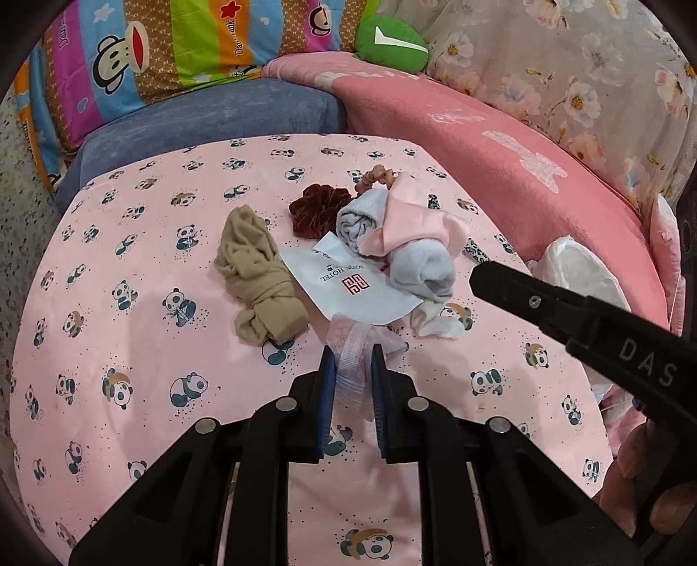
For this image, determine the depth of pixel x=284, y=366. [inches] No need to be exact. Depth: 7in.
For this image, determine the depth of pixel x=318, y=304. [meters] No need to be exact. Pixel x=318, y=304 sits about 0.18m away.
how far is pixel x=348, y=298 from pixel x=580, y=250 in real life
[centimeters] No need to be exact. It's about 45cm.
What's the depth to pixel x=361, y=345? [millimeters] The camera is 117mm from pixel x=361, y=345.
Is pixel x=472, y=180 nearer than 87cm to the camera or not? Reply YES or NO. YES
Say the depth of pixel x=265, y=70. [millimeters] The depth is 714mm.
